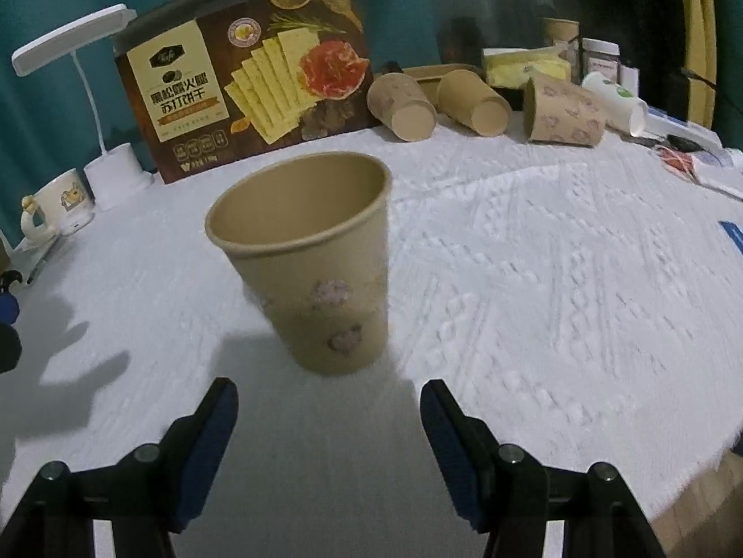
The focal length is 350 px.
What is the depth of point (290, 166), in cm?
15.4
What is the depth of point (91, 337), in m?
0.232
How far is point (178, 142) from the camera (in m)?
0.429
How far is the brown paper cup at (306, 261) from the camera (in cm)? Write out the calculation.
True size: about 5.8 cm
Edge pixels: (230, 260), (387, 264)
Size in pixels = sqrt((387 - 230)^2 + (264 - 260)^2) = 157 px
Depth = focal length * true size / size in pixels = 350 * 5.8 / 157 = 12.9 cm
